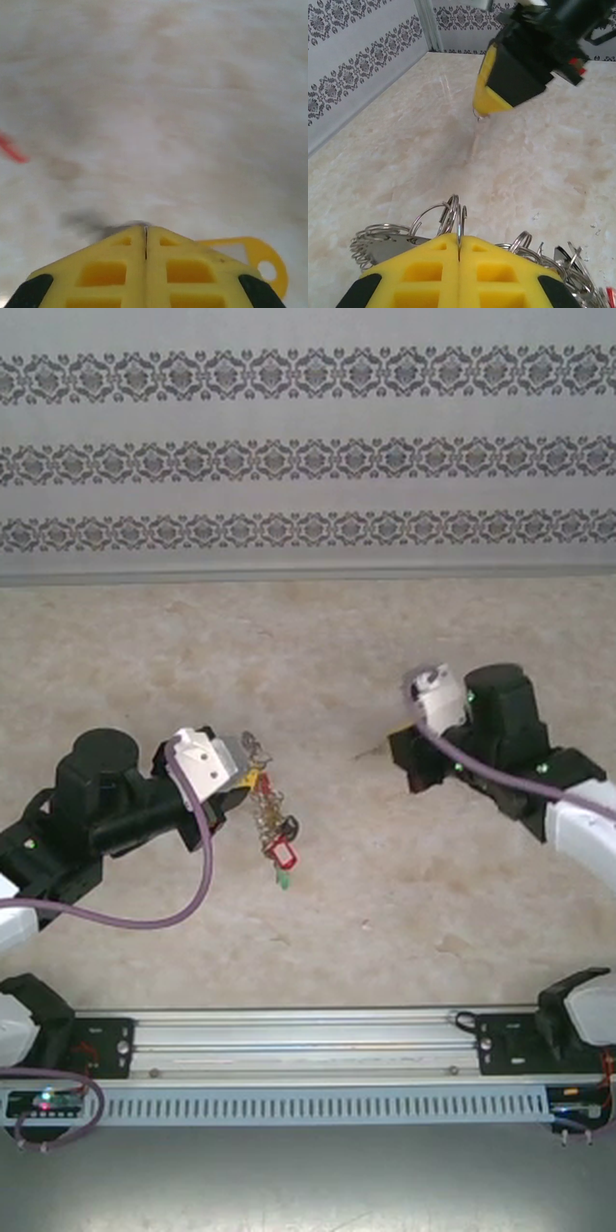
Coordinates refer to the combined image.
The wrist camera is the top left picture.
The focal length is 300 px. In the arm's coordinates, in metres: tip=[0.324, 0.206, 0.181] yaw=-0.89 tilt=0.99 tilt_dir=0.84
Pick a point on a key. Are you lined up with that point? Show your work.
Key: at (258, 258)
Where the gripper would land, going straight down: (194, 276)
Gap right in the picture ≈ 0.051 m
Gap up in the picture ≈ 0.011 m
Picture right, in the arm's axes = (cos(yaw), sin(yaw)) = (cos(-0.89), sin(-0.89)) = (0.629, -0.777)
Picture up, in the arm's axes = (-sin(yaw), cos(yaw)) = (0.777, 0.629)
Move = gap right * picture right + gap up * picture up = 0.051 * (0.629, -0.777) + 0.011 * (0.777, 0.629) = (0.041, -0.033) m
Target = tip + move = (0.324, 0.206) + (0.041, -0.033) = (0.365, 0.173) m
Length of the move = sqrt(0.041^2 + (-0.033)^2) = 0.053 m
Lined up (within 0.02 m)? 0.053 >= 0.02, so no
